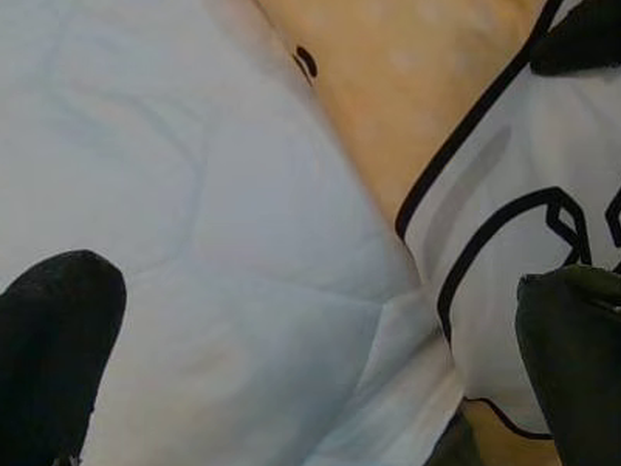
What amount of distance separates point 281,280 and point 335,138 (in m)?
0.070

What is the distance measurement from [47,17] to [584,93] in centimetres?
27.3

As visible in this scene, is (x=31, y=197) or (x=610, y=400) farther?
(x=31, y=197)

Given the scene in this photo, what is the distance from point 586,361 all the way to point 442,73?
0.202m

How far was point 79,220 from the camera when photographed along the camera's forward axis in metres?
0.278

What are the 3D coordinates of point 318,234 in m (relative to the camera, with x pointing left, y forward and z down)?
(-0.003, 0.278, 0.001)

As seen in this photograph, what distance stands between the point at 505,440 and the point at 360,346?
124 mm

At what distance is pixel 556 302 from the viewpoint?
93 mm

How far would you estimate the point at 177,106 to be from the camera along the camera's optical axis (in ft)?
0.994

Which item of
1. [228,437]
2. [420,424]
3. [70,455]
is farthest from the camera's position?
[420,424]

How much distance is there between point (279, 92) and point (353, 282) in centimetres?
9.7

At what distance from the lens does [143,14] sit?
33.0cm

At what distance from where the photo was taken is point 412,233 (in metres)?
0.271

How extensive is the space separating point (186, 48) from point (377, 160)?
120 mm

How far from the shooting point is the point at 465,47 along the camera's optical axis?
0.887 feet

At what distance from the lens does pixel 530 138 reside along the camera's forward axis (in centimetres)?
26.7

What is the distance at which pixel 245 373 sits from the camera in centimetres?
26.5

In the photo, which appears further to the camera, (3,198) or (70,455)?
(3,198)

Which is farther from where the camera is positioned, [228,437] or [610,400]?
[228,437]

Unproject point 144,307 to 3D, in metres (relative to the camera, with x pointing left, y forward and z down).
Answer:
(0.071, 0.264, 0.032)

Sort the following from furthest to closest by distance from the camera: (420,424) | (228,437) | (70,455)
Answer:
(420,424) > (228,437) > (70,455)

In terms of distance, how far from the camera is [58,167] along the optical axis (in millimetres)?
290

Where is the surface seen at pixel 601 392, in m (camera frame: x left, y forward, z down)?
(-0.036, 0.081, 0.020)
